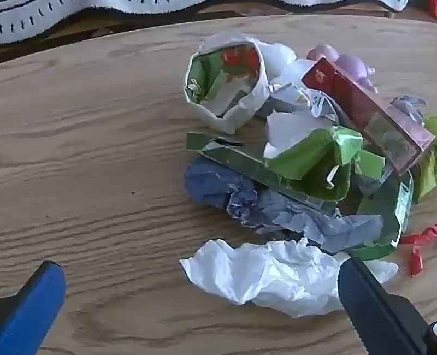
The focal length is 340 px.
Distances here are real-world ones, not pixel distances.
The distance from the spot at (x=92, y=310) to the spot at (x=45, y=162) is 14.3 cm.
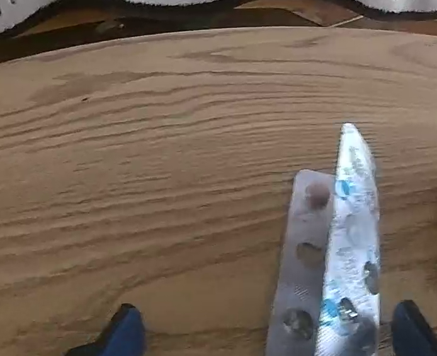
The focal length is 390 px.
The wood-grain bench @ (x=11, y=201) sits 16.1 cm from the camera.
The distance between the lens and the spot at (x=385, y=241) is 14.5 cm.
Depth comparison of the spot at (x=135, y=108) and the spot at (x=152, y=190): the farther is the spot at (x=135, y=108).
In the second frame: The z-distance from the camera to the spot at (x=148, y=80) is 22.1 cm.
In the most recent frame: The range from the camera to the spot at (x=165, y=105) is 20.4 cm.
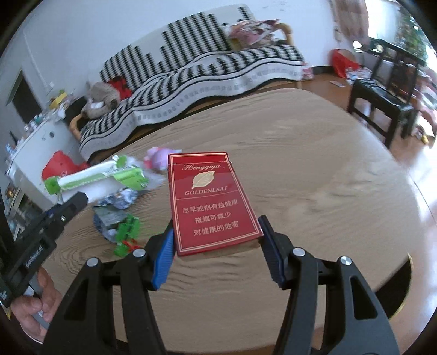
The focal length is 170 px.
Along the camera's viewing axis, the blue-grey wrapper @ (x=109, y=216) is 27.3 cm out.
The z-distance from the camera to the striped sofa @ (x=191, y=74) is 80.0 cm.
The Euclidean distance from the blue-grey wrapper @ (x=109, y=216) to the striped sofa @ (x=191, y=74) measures 84.8 cm.
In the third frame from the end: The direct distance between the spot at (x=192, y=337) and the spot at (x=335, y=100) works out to 16.9 cm.
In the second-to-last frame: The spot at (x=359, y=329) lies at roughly 10.9 cm from the camera.
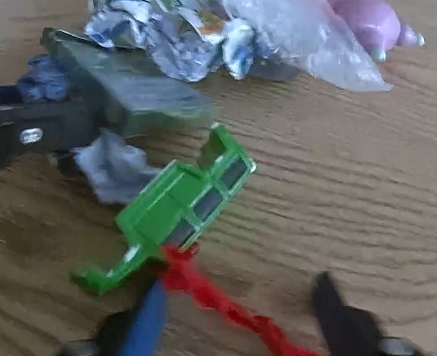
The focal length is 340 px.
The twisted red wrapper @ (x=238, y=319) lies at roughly 10.7 cm from the camera.
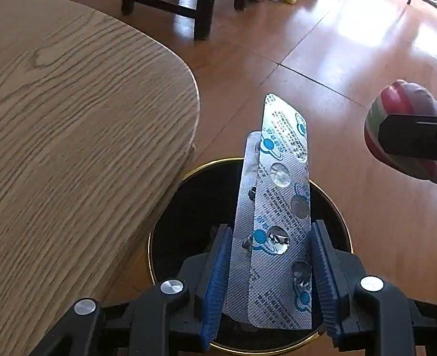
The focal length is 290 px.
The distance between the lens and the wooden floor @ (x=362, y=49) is 106.1 cm.
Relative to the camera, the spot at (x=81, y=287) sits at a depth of 11.1 cm.
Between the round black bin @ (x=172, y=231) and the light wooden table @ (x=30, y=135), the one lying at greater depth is the round black bin.
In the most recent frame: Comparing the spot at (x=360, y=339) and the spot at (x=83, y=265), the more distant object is the spot at (x=83, y=265).
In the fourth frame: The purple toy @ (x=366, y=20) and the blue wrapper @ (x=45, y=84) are 17.3 cm apart.
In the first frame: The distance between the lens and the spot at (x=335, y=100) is 20.3 cm.
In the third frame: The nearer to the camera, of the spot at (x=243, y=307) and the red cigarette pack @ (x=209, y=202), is the red cigarette pack @ (x=209, y=202).
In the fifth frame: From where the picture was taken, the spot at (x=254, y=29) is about 103.5 cm away.
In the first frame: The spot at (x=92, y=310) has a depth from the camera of 18.5 cm.
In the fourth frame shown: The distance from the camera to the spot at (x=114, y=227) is 13.9 cm.
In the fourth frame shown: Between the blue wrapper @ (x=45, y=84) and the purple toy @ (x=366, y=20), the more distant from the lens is the purple toy.
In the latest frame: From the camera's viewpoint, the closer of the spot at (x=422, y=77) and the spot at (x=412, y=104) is the spot at (x=412, y=104).
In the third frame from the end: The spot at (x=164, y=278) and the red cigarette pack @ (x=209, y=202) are 5.8 cm apart.
